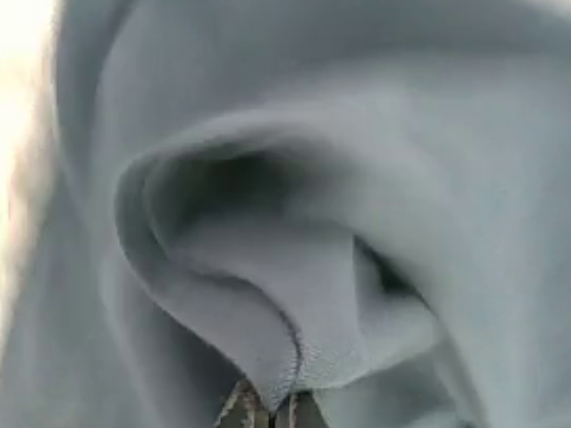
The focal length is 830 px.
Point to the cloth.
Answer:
(441, 273)

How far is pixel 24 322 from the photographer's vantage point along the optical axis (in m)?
0.350

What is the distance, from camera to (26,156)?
35.8 centimetres

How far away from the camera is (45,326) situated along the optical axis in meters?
0.349

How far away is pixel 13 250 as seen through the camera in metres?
0.353
